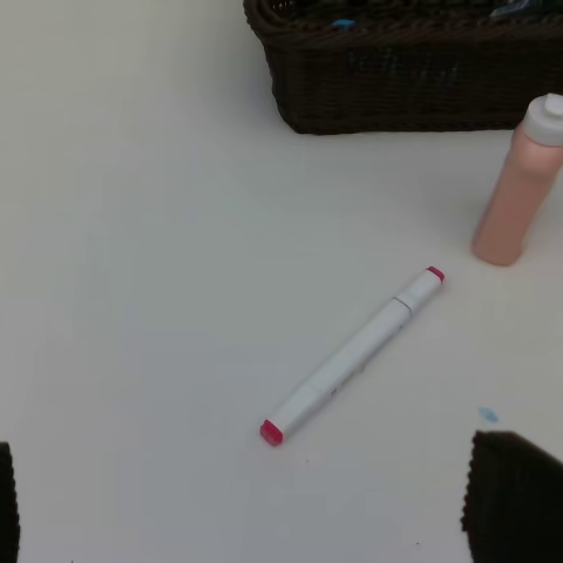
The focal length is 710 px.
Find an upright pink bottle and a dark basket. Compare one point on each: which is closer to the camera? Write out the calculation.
Upright pink bottle: at (522, 189), depth ≈ 42.0 cm
Dark basket: at (402, 82), depth ≈ 48.7 cm
Comparison: 42.0 < 48.7
Answer: upright pink bottle
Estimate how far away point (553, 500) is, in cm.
9.5
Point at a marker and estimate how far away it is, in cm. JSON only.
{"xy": [352, 355], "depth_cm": 42.0}
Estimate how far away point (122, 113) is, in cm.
56.0
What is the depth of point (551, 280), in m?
0.459
